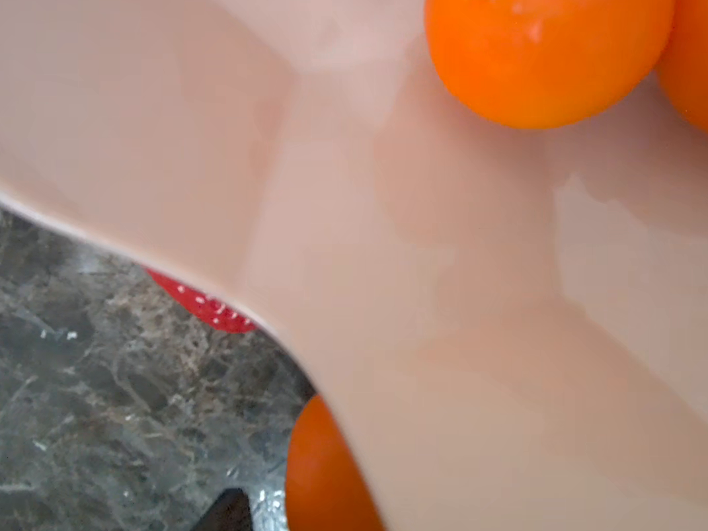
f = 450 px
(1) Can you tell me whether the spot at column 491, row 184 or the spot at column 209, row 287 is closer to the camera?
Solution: The spot at column 209, row 287.
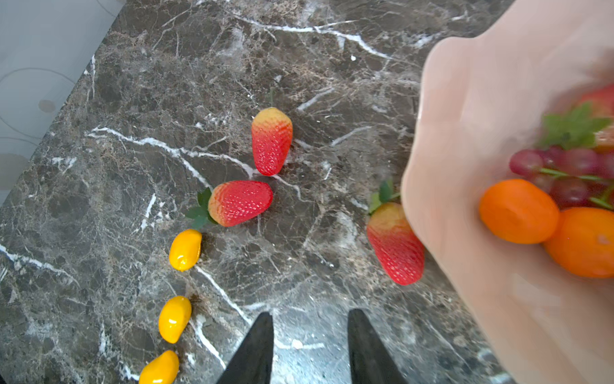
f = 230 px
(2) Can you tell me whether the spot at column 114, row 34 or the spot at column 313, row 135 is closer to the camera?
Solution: The spot at column 313, row 135.
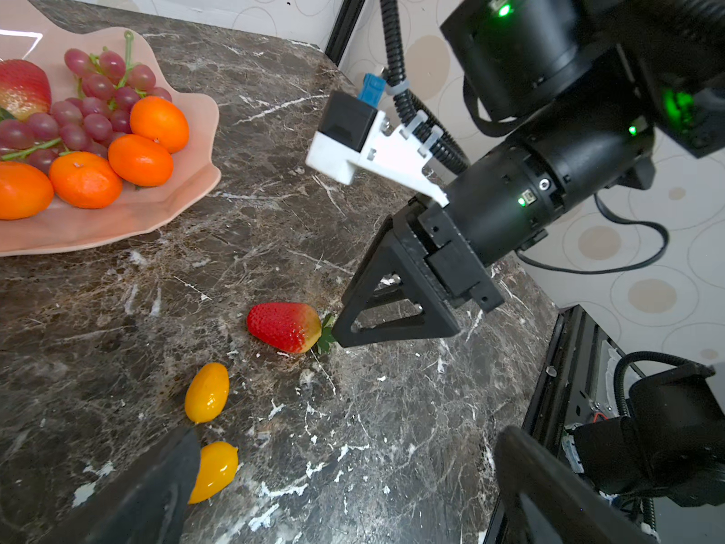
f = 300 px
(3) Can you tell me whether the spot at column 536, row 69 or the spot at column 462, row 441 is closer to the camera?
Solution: The spot at column 536, row 69.
